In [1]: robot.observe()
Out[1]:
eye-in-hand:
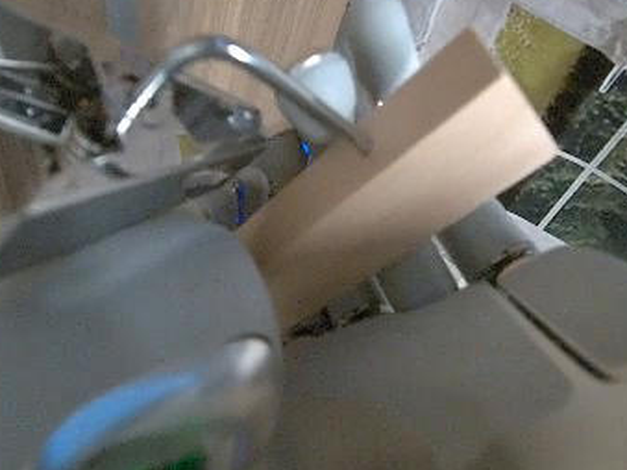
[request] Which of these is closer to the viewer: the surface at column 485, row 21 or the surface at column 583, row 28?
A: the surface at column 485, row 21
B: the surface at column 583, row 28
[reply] B
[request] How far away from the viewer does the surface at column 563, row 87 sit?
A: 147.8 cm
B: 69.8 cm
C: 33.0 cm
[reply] C
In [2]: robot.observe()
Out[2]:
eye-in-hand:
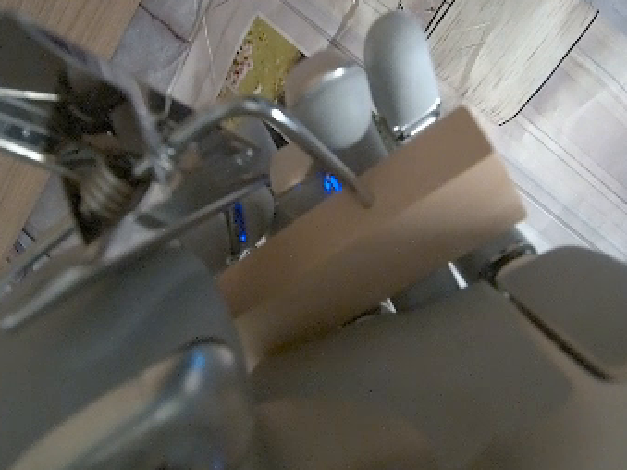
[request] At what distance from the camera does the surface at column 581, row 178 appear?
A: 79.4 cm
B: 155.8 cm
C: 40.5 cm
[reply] C
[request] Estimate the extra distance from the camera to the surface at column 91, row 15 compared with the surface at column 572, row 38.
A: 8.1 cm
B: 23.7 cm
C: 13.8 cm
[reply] A
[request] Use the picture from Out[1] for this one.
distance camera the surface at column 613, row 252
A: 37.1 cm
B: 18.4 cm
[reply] A
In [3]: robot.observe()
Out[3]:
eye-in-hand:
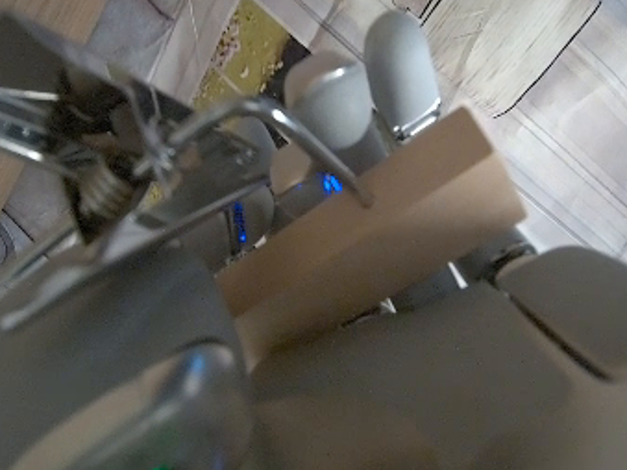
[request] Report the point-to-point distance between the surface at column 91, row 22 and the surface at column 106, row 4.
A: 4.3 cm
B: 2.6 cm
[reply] B
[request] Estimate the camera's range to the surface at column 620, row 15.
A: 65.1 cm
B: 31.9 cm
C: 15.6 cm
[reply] B
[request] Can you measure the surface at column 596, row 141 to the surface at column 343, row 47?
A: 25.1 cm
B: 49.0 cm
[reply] A
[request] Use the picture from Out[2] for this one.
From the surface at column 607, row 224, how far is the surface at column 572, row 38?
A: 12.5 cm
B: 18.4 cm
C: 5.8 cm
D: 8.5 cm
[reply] B
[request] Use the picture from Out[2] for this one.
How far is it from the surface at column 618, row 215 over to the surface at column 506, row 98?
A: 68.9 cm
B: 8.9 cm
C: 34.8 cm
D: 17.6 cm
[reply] D
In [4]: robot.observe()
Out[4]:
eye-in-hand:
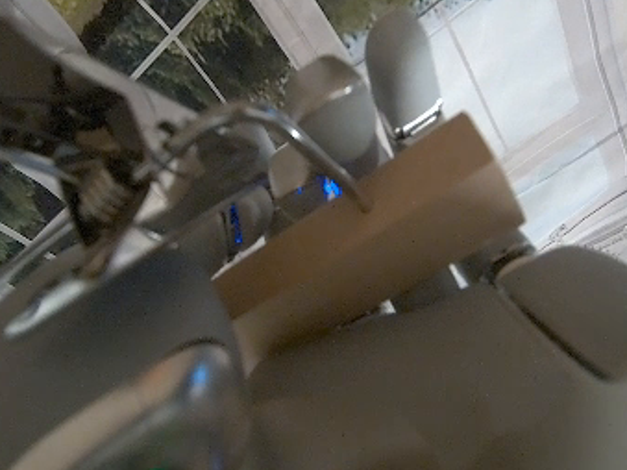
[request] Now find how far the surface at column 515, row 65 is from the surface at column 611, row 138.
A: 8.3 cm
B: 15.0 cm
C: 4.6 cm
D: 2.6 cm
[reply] B
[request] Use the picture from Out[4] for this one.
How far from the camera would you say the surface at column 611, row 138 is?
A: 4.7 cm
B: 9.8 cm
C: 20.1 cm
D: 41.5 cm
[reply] D
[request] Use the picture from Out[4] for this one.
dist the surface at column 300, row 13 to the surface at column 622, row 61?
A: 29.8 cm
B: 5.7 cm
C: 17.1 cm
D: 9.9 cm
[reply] A
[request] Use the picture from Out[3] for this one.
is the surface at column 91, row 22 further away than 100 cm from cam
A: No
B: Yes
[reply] A
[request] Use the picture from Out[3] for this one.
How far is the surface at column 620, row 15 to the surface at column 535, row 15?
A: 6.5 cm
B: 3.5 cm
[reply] A
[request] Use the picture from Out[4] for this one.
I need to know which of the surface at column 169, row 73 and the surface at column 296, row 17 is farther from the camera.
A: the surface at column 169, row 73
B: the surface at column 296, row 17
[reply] A
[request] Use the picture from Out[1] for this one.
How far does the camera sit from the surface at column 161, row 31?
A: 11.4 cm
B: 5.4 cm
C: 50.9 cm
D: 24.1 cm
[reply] D
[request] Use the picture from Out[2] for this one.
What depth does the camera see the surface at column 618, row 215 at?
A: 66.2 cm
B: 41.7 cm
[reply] B
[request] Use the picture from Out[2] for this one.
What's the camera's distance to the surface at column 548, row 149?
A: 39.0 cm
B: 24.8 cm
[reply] A
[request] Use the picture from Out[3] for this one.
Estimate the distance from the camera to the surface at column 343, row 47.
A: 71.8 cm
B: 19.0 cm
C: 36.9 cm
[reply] C
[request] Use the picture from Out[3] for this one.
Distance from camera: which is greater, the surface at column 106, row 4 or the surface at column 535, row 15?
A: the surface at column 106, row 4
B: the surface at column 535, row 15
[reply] A
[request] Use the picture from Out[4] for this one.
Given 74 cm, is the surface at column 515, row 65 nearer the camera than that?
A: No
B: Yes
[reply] B
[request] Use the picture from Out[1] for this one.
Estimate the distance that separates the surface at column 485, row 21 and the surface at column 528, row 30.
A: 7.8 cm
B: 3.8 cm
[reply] B
